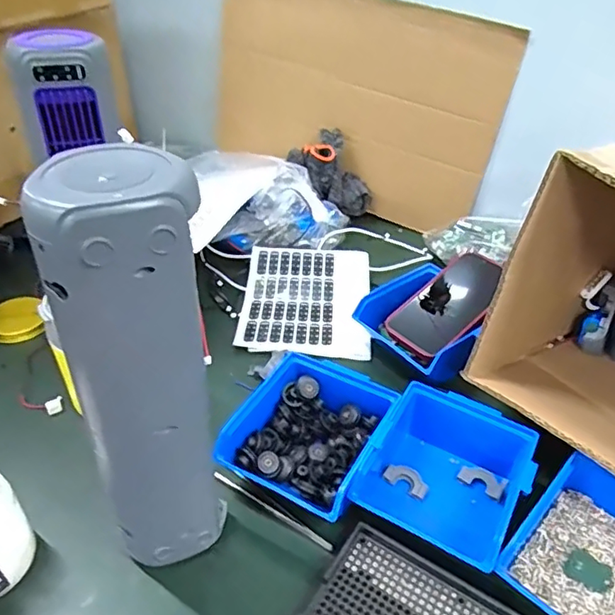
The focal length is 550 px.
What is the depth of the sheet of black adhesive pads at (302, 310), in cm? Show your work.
Edge pixels: (233, 338), (370, 338)
Physical span ≈ 17.4 cm
Span in pixels = 370 - 233 = 137 px
Distance = focal length · physical span / span in pixels = 550 · 17.4 / 137 = 69.9 cm
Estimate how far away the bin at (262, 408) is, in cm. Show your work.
Edge pixels: (337, 362), (273, 491)
Physical span ≈ 12.9 cm
Span in pixels = √((337 - 273)² + (491 - 362)²) = 144 px
Distance = focal length · physical span / span in pixels = 550 · 12.9 / 144 = 49.3 cm
